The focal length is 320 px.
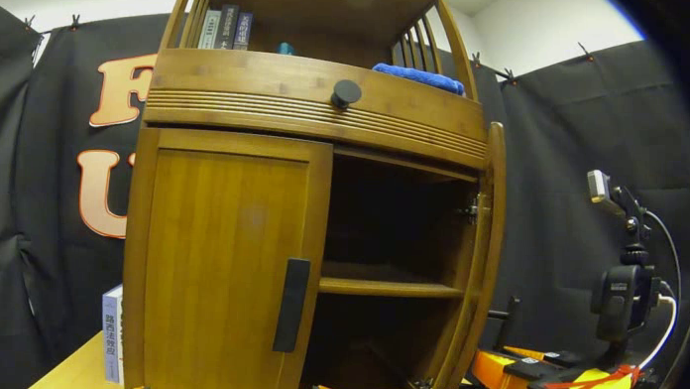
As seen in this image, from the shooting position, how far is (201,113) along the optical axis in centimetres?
39.5

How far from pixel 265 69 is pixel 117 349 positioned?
0.700m

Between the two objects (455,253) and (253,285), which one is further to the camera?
(455,253)

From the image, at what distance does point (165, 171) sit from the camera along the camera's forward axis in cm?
37.6

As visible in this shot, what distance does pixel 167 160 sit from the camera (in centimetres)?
37.8

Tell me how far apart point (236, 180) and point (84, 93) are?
2.912 feet

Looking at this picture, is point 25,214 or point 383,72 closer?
point 383,72

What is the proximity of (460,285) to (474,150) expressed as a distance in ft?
0.840

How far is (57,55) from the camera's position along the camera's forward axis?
72.9 centimetres

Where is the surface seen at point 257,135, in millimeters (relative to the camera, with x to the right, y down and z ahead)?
(-115, -94, 418)

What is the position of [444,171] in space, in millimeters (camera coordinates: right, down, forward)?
(168, -47, 512)

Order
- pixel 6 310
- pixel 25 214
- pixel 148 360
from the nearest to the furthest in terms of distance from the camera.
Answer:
1. pixel 148 360
2. pixel 6 310
3. pixel 25 214

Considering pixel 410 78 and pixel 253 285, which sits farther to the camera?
pixel 410 78

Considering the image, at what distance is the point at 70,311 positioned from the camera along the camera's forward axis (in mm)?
726

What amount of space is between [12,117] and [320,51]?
103.7 cm

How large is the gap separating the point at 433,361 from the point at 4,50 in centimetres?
157.7

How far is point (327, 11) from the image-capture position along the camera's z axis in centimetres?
75.6

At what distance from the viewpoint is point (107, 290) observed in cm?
78.1

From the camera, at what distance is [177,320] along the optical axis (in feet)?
1.193

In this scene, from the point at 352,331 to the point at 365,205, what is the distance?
0.409 metres

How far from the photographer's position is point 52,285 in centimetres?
68.8

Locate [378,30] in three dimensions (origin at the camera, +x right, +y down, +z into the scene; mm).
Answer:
(144, -546, 832)

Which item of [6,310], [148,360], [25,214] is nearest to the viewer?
[148,360]
